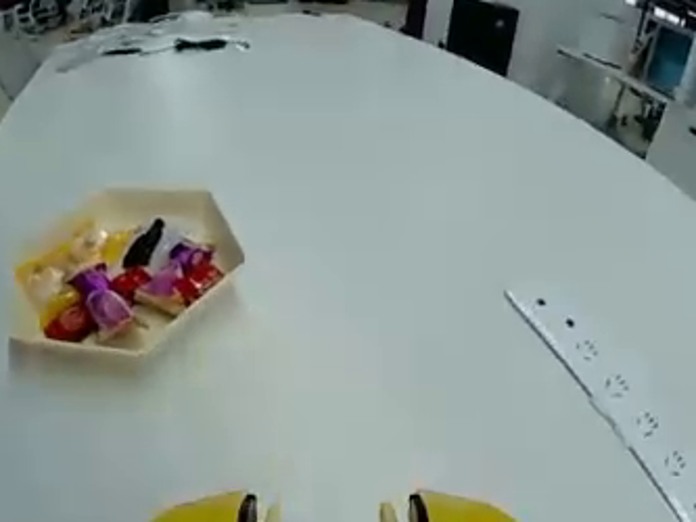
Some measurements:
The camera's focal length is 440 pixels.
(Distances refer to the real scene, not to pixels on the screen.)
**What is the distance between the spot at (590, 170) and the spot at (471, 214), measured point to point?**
333 millimeters

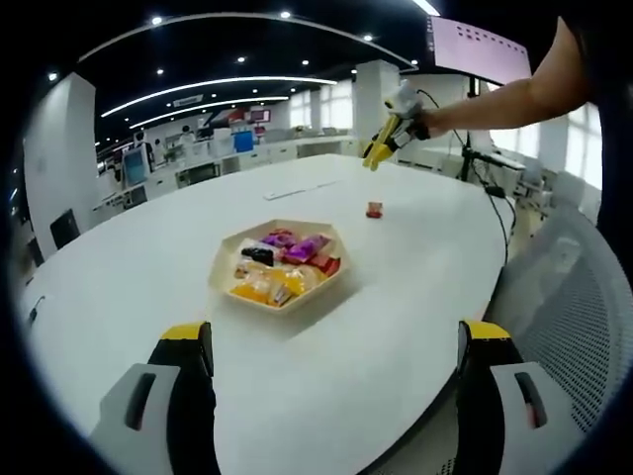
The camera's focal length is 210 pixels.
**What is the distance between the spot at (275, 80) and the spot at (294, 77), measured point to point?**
698 millimeters

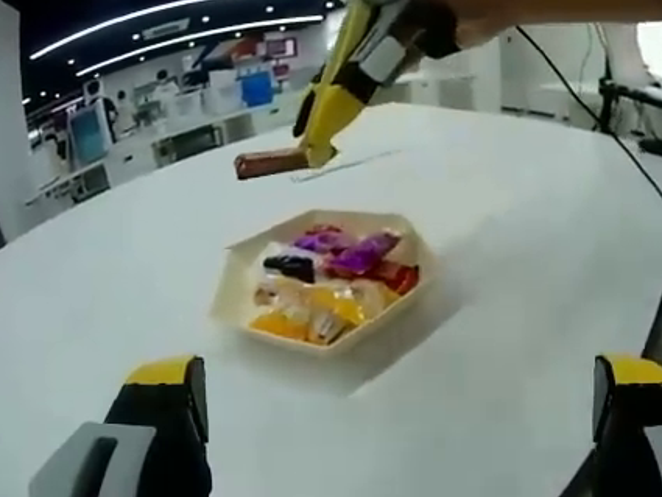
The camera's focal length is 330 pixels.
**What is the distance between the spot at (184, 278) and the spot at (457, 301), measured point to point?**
320 millimeters

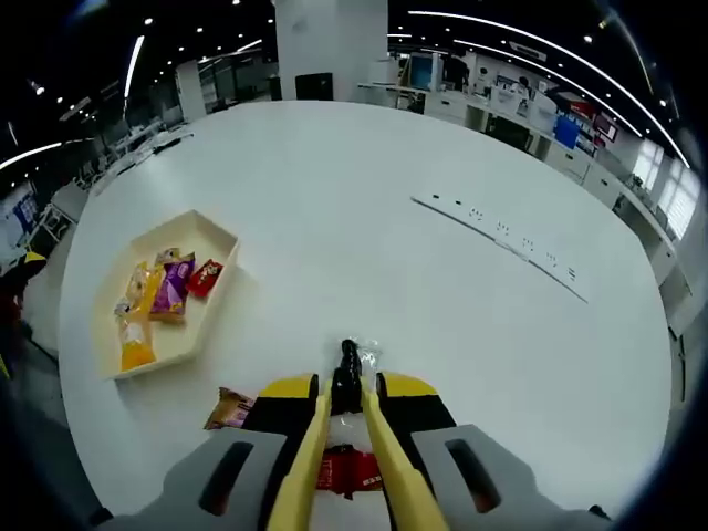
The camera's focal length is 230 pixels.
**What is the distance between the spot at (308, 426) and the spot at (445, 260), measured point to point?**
211 millimeters

